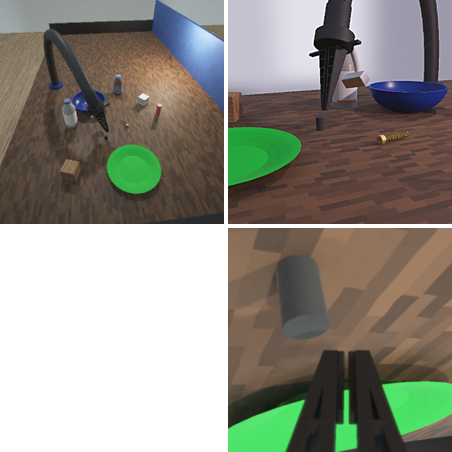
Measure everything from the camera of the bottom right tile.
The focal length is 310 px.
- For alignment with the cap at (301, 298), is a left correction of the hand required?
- Yes
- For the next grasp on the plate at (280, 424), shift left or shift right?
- Left
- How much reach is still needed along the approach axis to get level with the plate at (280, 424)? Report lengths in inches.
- ~4.0 inches
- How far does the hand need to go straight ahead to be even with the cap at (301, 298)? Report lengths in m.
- ~0.015 metres
